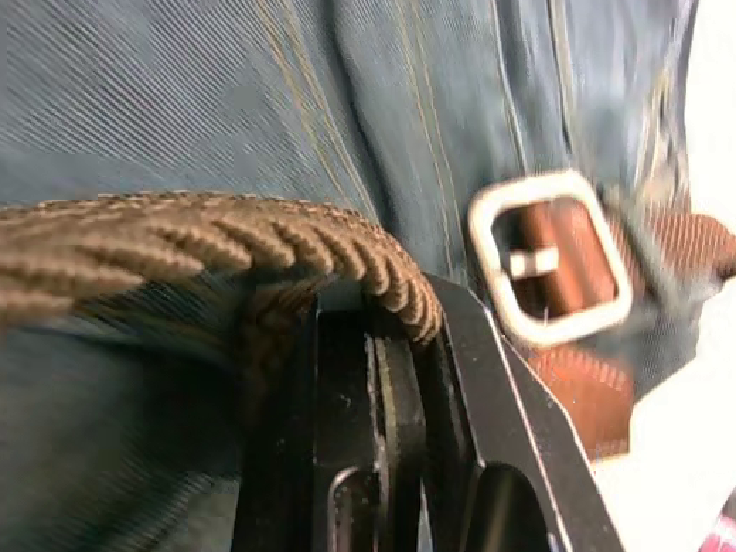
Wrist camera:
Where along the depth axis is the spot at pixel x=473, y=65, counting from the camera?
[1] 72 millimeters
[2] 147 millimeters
2

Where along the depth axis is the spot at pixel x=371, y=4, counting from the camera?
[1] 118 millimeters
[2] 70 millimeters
1

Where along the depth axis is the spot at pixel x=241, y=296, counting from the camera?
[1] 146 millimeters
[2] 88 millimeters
2

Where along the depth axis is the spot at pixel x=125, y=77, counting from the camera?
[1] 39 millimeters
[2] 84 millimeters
2

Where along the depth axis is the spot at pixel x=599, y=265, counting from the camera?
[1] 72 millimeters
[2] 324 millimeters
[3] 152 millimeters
3

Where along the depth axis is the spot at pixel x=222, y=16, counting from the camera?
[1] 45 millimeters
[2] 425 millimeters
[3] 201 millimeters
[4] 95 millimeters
4

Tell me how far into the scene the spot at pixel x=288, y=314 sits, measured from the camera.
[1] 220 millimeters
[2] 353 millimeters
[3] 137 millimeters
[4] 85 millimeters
4

